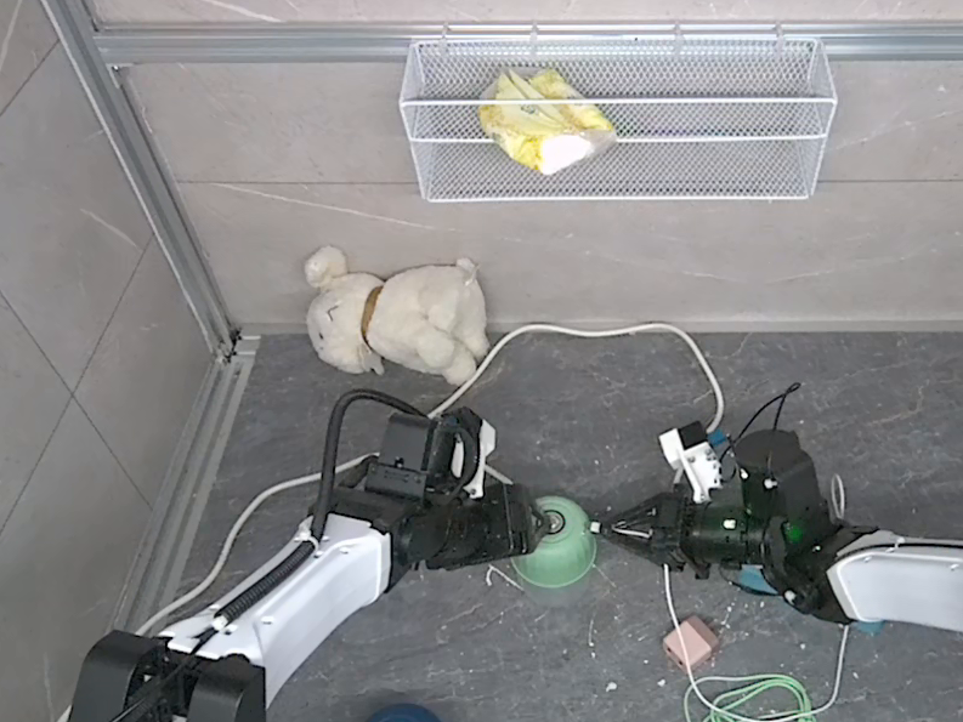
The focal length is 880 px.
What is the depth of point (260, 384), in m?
1.191
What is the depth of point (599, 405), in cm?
114.9
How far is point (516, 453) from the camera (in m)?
1.099
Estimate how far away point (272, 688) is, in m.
0.496
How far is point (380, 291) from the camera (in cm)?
114.1
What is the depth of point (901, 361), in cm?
120.6
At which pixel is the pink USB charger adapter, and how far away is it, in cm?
(692, 642), 91.5 cm
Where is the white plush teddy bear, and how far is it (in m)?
(421, 317), 1.110 m
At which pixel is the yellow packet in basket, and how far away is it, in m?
(537, 115), 0.870 m
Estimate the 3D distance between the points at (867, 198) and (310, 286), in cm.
72.4
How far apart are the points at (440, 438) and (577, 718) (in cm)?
34.0
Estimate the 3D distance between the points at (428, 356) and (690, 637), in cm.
46.6
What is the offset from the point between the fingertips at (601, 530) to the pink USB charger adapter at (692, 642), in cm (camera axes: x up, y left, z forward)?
-11.9, -9.4, 2.5
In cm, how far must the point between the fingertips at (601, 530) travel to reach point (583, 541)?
2.2
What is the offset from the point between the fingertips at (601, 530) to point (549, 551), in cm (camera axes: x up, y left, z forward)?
-2.1, 5.3, 0.3
